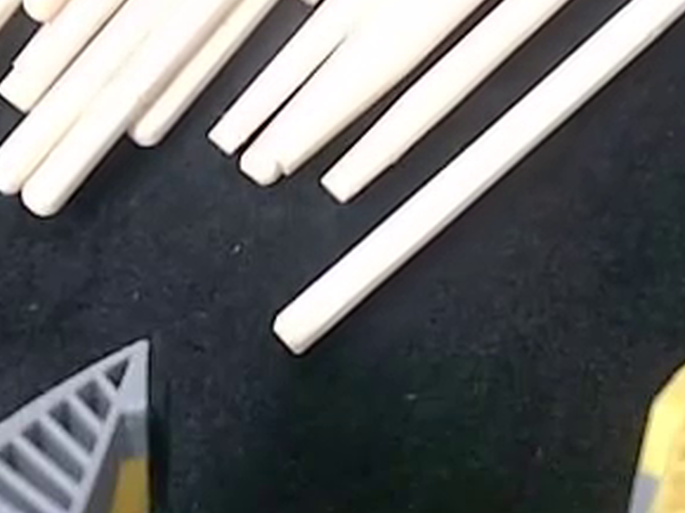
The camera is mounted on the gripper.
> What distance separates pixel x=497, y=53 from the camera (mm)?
145
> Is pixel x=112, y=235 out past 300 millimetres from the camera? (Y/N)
N.
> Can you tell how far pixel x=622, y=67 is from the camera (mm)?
149
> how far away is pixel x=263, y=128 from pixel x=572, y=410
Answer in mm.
55
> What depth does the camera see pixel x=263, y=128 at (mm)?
150
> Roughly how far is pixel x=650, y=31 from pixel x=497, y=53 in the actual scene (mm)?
20
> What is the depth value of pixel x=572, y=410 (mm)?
145
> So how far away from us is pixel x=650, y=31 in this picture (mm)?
145
